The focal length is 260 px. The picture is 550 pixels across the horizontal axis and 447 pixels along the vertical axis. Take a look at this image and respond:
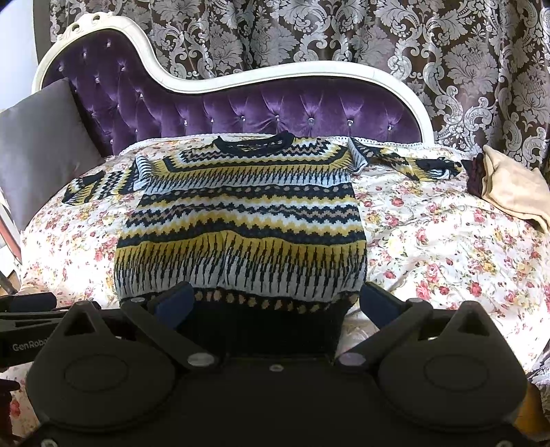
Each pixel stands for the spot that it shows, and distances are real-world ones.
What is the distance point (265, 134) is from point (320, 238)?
0.383 m

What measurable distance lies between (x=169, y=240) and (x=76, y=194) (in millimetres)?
362

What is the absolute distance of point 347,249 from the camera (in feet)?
1.024

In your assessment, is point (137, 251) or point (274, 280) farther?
point (137, 251)

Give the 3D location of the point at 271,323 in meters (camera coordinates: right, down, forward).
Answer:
(-0.007, 0.107, 0.273)

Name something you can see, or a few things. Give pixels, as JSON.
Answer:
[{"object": "beige cloth", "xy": [512, 185]}]

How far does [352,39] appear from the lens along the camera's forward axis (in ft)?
1.620

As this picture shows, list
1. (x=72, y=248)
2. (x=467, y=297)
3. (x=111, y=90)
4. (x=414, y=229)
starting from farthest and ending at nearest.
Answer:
(x=111, y=90)
(x=72, y=248)
(x=414, y=229)
(x=467, y=297)

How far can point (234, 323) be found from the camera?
0.919 ft

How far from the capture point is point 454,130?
1.661 feet

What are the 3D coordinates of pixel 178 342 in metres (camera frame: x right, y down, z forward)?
(-0.028, 0.032, 0.062)

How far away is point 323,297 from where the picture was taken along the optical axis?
275mm

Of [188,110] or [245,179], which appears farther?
[188,110]

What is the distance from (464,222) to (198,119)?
0.689 meters

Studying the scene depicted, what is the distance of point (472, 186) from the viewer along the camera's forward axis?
1.330ft

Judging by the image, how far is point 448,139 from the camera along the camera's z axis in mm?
534

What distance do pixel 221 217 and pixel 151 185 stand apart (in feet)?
0.682

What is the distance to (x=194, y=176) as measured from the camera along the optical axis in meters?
0.483
